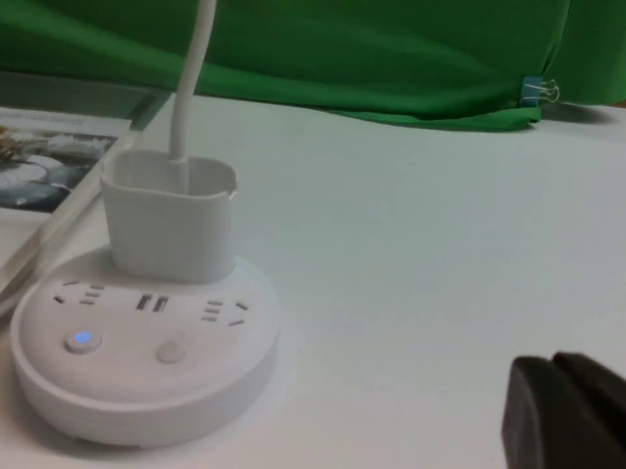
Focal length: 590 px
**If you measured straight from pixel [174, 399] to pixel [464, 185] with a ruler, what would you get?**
That's roughly 357 millimeters.

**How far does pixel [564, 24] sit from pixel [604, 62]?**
It comes to 64 millimeters.

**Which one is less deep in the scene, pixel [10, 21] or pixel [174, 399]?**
It's pixel [174, 399].

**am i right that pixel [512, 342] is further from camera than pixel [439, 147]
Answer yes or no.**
no

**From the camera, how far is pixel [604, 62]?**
Depth: 626 millimeters.

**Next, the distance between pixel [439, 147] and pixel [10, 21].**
Around 460 millimeters.

